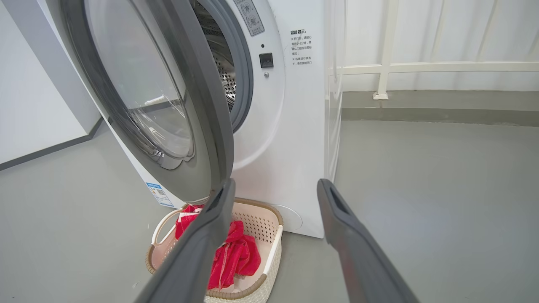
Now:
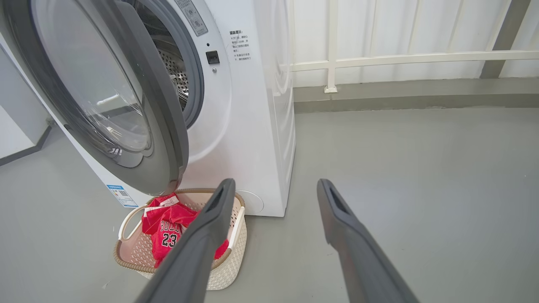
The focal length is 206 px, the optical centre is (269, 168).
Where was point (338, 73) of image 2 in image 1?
[390, 79]
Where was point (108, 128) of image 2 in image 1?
[151, 128]
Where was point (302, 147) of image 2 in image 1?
[345, 159]
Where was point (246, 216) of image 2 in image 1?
[282, 233]
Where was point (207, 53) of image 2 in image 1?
[260, 55]
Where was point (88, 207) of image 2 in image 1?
[127, 200]
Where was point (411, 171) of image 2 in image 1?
[478, 200]
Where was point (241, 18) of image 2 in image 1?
[307, 16]
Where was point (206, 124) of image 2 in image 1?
[250, 132]
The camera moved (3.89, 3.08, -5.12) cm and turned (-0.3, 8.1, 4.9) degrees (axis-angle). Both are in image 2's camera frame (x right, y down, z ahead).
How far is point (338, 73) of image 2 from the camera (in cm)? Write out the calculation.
In image 1: (390, 79)
Lens distortion: small
Without the rotation = (390, 79) rotated by (0.3, -8.1, -4.9) degrees = (347, 75)
Disparity in x = 347 - 338 = 9 px, too small to triangulate
Estimated depth ≈ 142.2 cm
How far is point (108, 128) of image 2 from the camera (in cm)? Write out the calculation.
In image 1: (151, 128)
Lens distortion: small
Without the rotation = (151, 128) rotated by (0.3, -8.1, -4.9) degrees = (105, 135)
Disparity in y = 135 - 128 = 7 px, too small to triangulate
Estimated depth ≈ 51.2 cm
